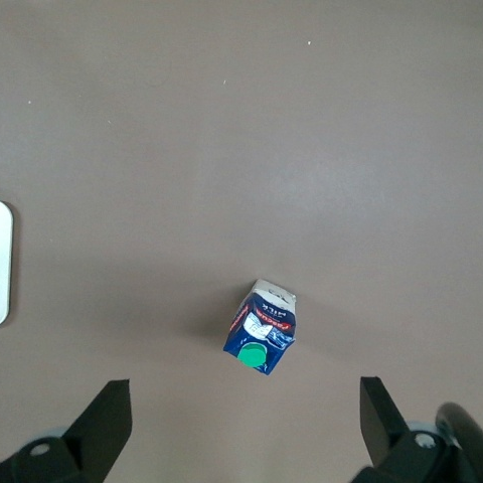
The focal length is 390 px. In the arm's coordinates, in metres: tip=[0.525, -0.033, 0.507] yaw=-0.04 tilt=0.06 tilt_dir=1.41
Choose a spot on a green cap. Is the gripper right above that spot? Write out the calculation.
Green cap: at (252, 354)
Where the gripper would land: (259, 261)
Offset right in the picture ≈ -0.009 m
Offset up in the picture ≈ -0.094 m
Picture right, in the arm's axes = (cos(yaw), sin(yaw)) = (cos(-0.04), sin(-0.04)) = (0.999, -0.040)
Picture up, in the arm's axes = (-sin(yaw), cos(yaw)) = (0.040, 0.999)
Move = offset right × picture right + offset up × picture up = -0.009 × (0.999, -0.040) + (-0.094) × (0.040, 0.999) = (-0.013, -0.094) m
New position = tip + move = (0.525, -0.033) + (-0.013, -0.094) = (0.512, -0.127) m
Distance to move = √((-0.013)² + (-0.094)²) = 0.095 m
Lined up (within 0.02 m)? 0.095 ≥ 0.02, so no
